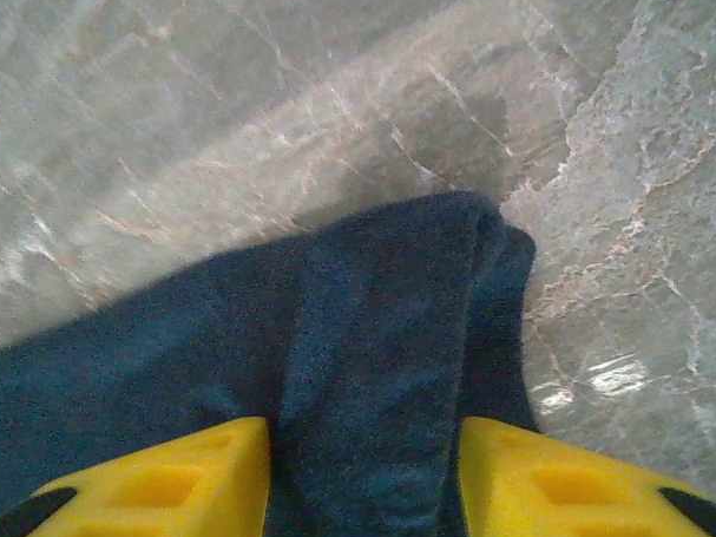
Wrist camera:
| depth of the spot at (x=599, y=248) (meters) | 0.10 |
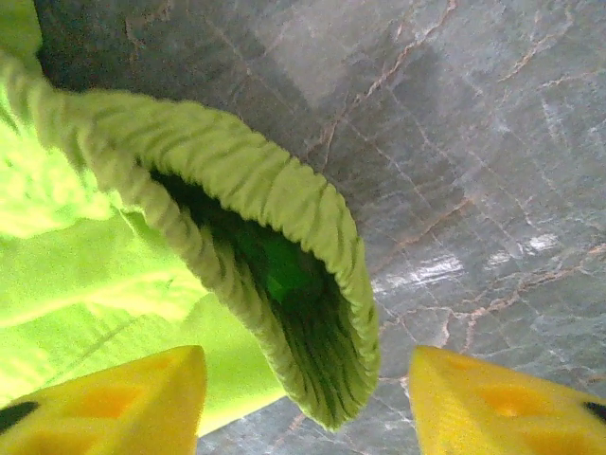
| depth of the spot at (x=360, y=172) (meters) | 0.13 |
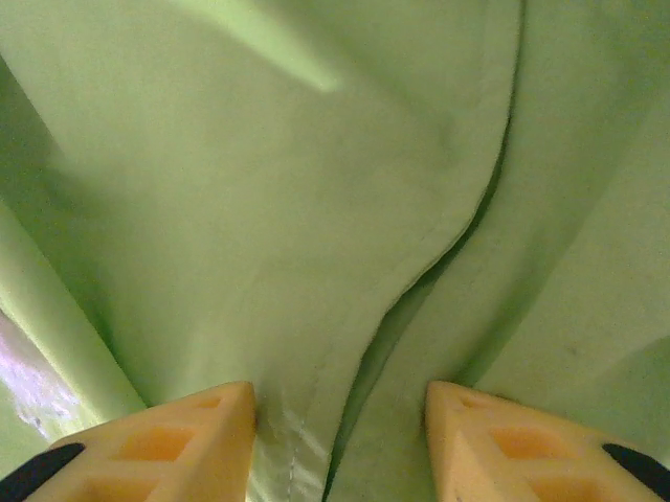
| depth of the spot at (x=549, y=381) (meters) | 0.08 |
